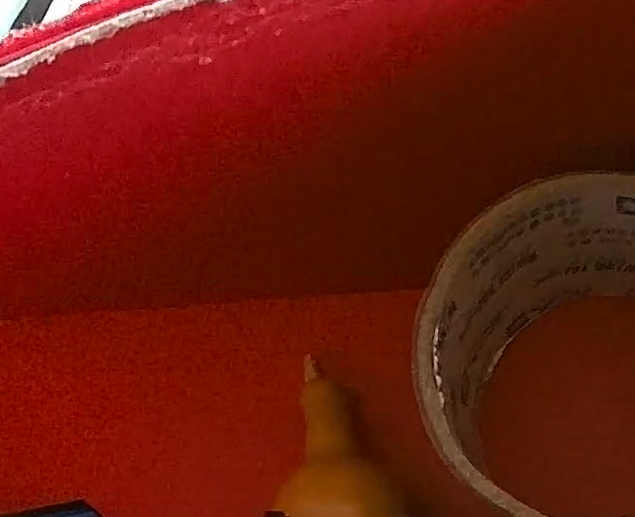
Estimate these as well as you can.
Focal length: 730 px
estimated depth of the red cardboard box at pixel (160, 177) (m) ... 0.177
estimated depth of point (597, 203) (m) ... 0.155
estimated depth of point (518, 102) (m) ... 0.136
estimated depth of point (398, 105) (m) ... 0.143
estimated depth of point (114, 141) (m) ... 0.165
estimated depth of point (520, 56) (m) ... 0.125
